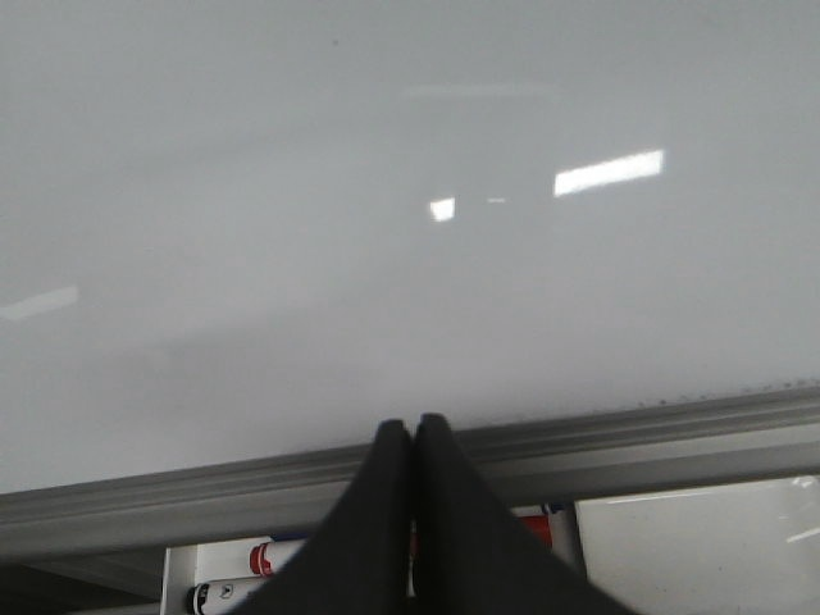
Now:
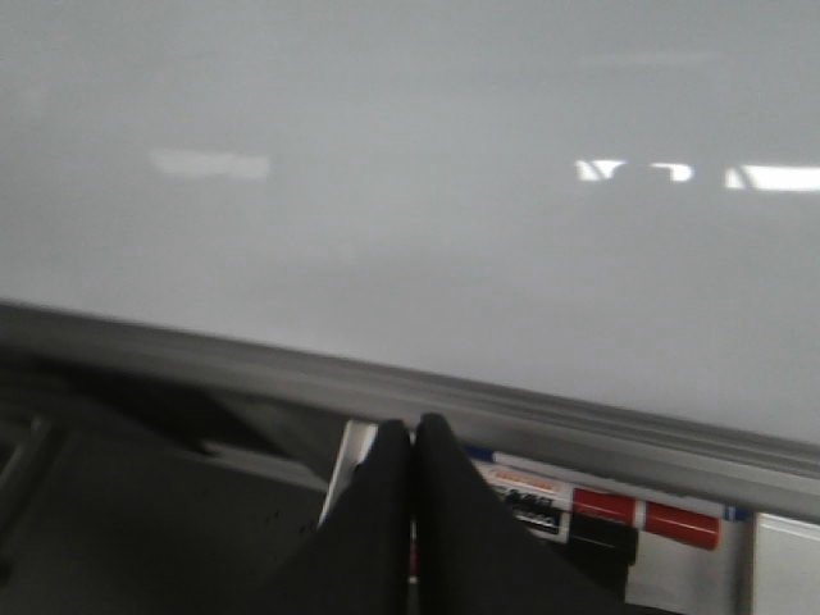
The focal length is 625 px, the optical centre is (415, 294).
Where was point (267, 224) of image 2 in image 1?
out of view
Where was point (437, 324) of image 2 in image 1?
[132, 413]
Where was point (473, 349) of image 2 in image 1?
[176, 427]
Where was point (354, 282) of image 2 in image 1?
[30, 395]
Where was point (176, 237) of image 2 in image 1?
out of view
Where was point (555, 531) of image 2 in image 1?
hidden
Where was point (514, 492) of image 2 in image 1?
hidden
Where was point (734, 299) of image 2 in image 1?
[397, 298]
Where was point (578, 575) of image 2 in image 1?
on the gripper
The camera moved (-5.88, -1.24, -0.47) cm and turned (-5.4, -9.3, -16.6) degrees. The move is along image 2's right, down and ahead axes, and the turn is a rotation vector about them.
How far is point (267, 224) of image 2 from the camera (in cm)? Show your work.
In image 1: out of view, so can't triangulate
Depth by eye ≈ 20.5 cm
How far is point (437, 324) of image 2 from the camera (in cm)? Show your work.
In image 1: (132, 413)
Lens distortion: small
Without the rotation = (132, 413) rotated by (5.4, 9.3, 16.6) degrees = (235, 283)
Disparity in x = 235 − 437 = -202 px
Pixels from centre = 235 − 415 = -180 px
Depth = (focal length × move right − pixels from centre × move ahead) ÷ disparity = (625 × (-5.88) − (-180) × (-0.47)) ÷ (-202) = (-3675 − 84.6) ÷ (-202) = -3759.6 ÷ (-202) = 18.6 cm
